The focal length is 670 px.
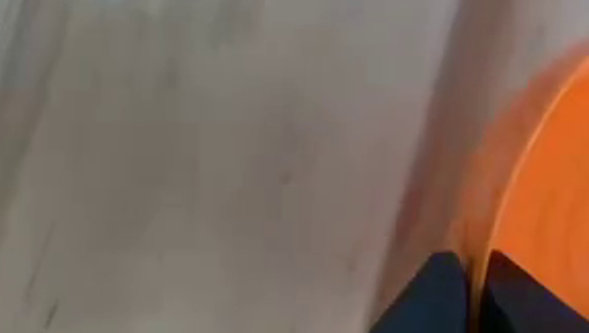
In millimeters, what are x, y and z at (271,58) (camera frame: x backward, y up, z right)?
(-158, 25, -5)

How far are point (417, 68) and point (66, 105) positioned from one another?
0.258 ft

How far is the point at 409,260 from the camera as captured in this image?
0.164 m

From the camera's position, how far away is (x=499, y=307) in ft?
0.267

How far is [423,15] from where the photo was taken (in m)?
0.160

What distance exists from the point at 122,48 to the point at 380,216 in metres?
0.069

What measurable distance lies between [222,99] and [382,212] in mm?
46

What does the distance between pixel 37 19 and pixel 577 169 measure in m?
0.119

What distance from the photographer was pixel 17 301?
157mm

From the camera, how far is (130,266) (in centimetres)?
15.8

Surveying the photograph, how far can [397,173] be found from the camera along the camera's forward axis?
0.162 m

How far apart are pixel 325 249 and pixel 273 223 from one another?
1.4 cm

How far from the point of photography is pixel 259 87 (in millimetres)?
158

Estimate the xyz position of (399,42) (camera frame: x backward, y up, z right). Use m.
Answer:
(-0.160, 0.030, 0.025)

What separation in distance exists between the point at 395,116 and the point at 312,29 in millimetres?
28

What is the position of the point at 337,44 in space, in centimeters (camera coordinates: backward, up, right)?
(-15.9, 2.8, 1.0)

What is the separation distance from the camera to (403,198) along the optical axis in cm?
16.3

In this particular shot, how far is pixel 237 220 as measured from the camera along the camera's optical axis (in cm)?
15.9
